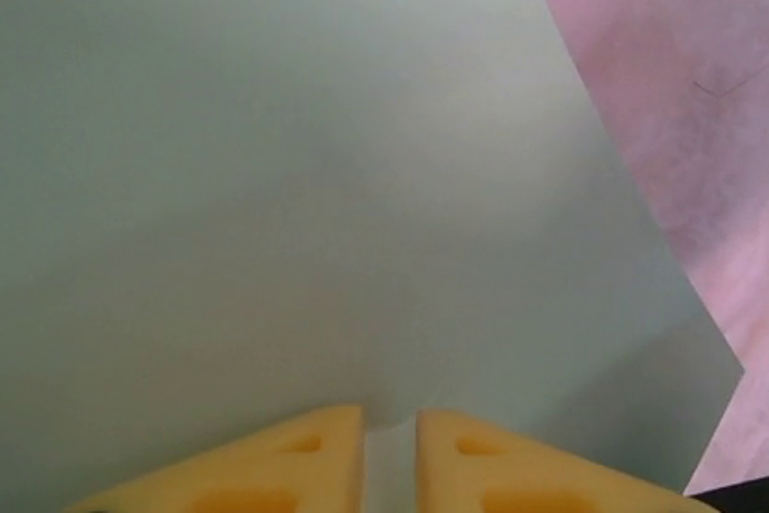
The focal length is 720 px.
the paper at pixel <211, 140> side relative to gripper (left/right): left
